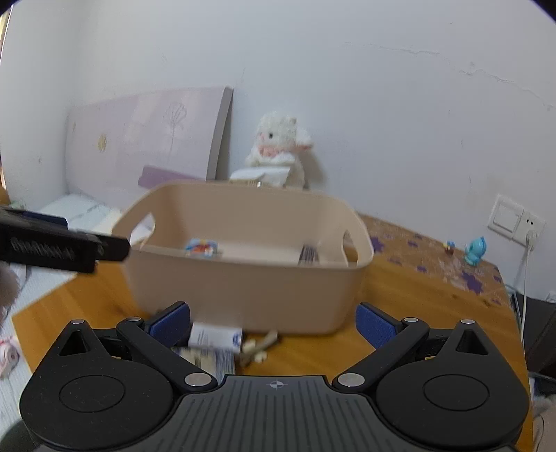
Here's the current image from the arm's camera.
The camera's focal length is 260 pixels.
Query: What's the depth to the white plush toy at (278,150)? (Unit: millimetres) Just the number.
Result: 600
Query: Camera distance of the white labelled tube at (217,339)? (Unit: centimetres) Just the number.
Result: 27.6
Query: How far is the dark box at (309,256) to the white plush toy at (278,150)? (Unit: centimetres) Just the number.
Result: 30.5
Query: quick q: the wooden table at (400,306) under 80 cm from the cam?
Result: Yep.
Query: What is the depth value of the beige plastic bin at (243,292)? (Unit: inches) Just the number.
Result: 10.0
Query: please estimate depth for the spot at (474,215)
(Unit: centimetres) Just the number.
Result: 51.1
